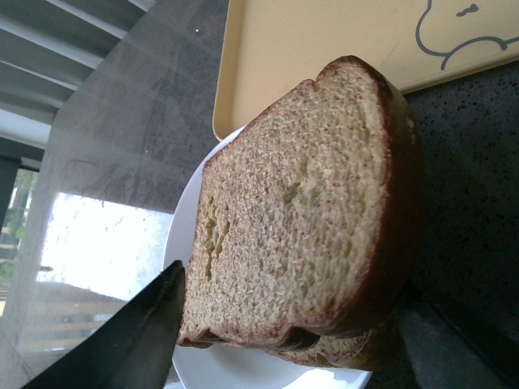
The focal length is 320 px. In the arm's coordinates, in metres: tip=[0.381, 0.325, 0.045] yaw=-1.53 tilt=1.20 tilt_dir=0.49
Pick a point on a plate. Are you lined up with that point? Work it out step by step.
Plate: at (216, 366)
Spot straight below the gripper: (312, 278)
Gap right in the image ≈ -0.124 m
Gap up in the image ≈ -0.029 m
Image right, in the arm's axes = (cos(yaw), sin(yaw)) = (cos(-1.53), sin(-1.53)) = (0.041, -0.999)
Image up, in the arm's axes = (-sin(yaw), cos(yaw)) = (0.999, 0.041)
Move = gap right * image right + gap up * image up = -0.124 * (0.041, -0.999) + (-0.029) * (0.999, 0.041) = (-0.034, 0.123) m
New position = tip + move = (0.381, 0.325) + (-0.034, 0.123) = (0.347, 0.448) m
Distance to move = sqrt((-0.034)^2 + 0.123^2) = 0.128 m
Lined up (within 0.02 m)? 0.128 >= 0.02, so no
